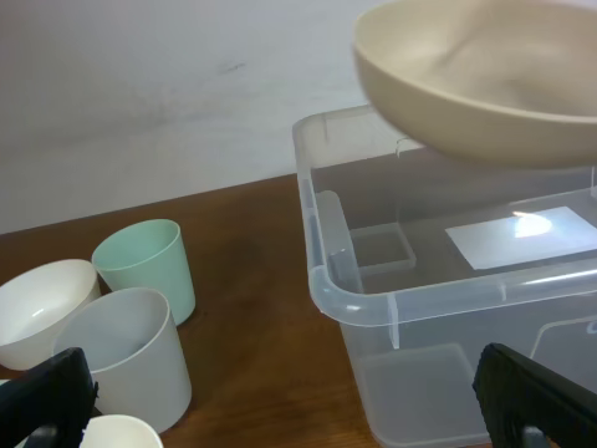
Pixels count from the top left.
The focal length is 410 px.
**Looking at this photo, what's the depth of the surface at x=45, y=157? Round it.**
0.58 m.

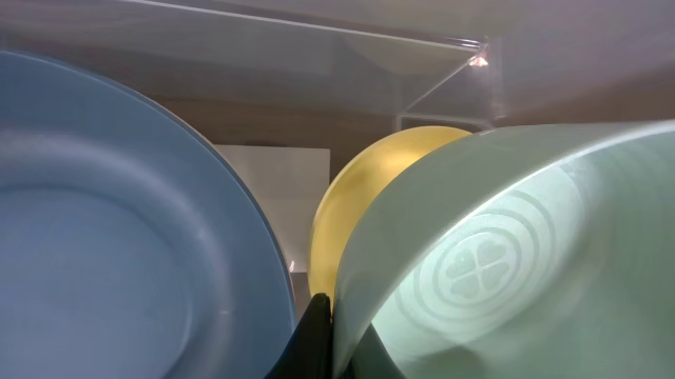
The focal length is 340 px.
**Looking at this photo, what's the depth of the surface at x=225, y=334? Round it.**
0.16 m.

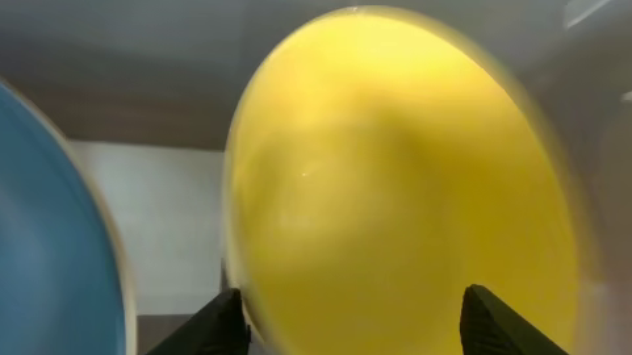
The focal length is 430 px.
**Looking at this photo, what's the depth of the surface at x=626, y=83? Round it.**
0.28 m.

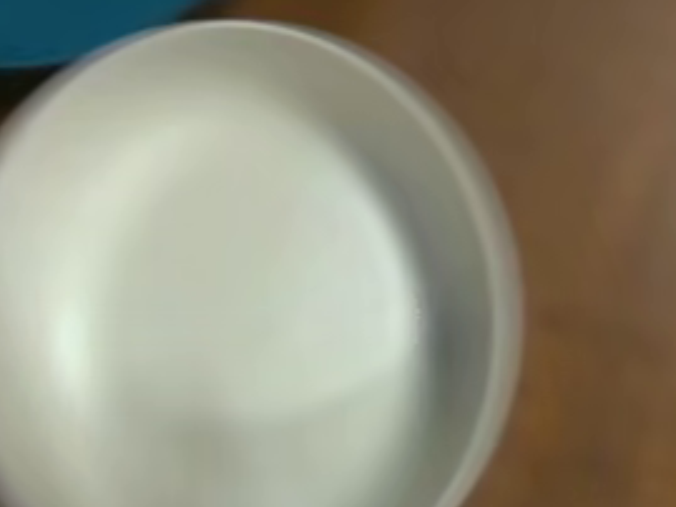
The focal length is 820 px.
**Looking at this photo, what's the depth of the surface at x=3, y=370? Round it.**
0.32 m.

